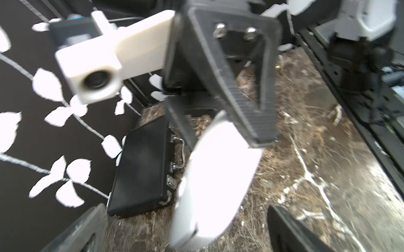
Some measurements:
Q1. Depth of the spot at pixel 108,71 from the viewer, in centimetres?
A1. 10.4 cm

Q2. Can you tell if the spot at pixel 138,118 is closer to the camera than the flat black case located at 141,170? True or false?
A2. false

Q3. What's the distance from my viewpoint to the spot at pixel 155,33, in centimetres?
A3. 11.4 cm

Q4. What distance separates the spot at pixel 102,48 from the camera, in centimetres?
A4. 9.9 cm

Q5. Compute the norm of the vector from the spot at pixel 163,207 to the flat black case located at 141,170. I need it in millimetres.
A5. 121 mm

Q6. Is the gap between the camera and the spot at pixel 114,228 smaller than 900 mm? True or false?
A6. true

